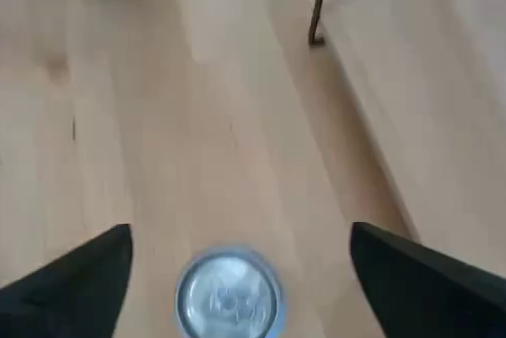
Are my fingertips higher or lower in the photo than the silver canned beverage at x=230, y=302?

higher

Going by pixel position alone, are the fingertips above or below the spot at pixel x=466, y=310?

above

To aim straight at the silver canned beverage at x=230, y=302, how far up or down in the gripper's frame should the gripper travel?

6.1 centimetres down

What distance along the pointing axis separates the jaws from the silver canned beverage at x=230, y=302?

around 4.5 centimetres

